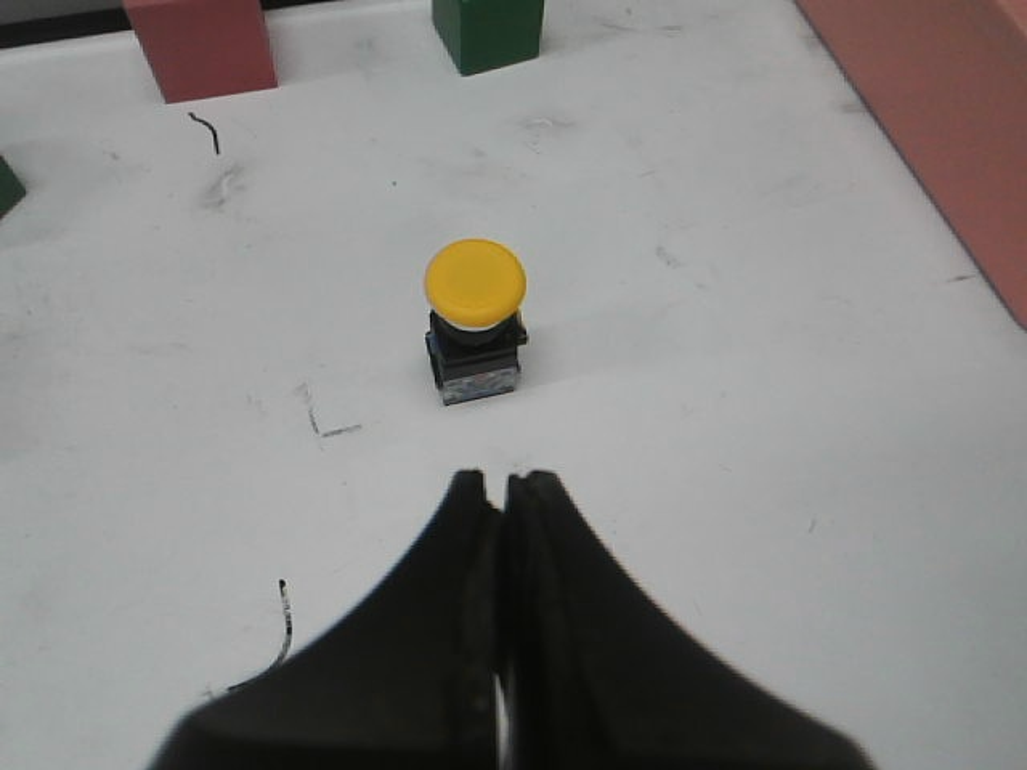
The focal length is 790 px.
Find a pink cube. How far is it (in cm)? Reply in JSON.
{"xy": [204, 47], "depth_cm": 40.2}
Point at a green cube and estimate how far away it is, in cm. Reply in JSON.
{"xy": [487, 32], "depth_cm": 42.9}
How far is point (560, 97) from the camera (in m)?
0.445
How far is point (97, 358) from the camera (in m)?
0.350
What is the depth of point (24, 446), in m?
0.328
